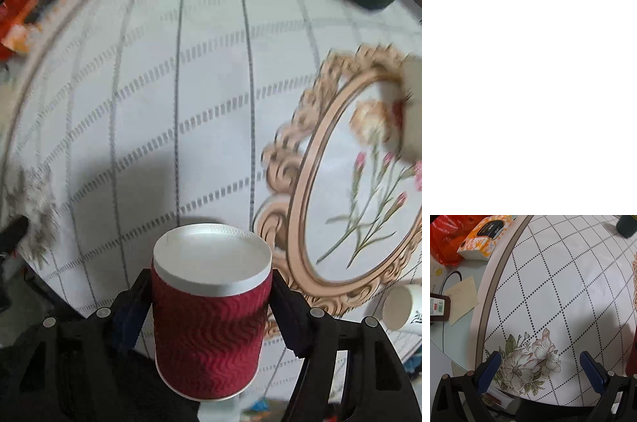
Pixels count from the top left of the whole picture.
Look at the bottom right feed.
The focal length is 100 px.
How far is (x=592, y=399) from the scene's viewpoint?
15.3 centimetres

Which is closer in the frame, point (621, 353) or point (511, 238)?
point (621, 353)

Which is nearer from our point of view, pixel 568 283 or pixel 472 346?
pixel 568 283

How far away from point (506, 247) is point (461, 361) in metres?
0.305

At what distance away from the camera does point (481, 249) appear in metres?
0.151

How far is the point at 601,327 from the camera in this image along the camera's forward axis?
0.159 m

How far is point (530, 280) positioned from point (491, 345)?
0.484ft

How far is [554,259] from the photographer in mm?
174

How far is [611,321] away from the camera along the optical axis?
156 millimetres

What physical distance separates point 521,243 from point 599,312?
8.66 inches

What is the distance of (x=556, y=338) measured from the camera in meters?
0.172

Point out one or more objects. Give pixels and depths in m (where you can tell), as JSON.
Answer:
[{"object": "dark green cup", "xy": [628, 224]}, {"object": "round table", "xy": [564, 279], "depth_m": 0.171}, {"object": "tissue box", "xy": [484, 238]}]

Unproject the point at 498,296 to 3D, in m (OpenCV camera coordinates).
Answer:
(-0.069, -0.043, 0.189)

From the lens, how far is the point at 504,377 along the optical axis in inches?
7.28

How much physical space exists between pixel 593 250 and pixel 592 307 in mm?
136

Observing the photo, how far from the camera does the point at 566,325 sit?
169 millimetres

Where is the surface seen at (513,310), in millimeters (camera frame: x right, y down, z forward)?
(-36, -15, 184)
